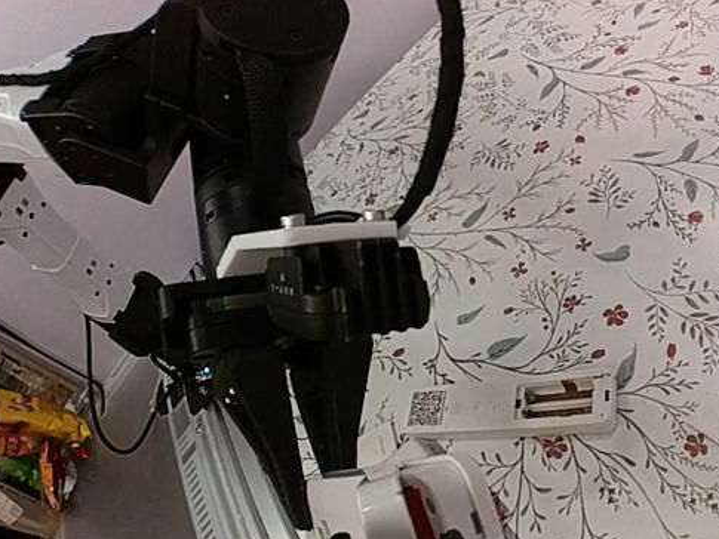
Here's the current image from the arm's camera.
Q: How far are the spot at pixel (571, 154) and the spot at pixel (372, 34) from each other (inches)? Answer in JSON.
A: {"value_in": 19.3}
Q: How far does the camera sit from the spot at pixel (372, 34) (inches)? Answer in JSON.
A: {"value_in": 30.5}
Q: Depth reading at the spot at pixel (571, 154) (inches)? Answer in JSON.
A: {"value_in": 16.1}
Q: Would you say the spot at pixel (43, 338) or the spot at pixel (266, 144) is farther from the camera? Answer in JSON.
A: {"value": "spot at pixel (43, 338)"}
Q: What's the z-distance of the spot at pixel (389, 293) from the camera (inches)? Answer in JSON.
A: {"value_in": 4.8}
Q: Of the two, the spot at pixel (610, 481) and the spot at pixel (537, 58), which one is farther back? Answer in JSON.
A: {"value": "spot at pixel (537, 58)"}
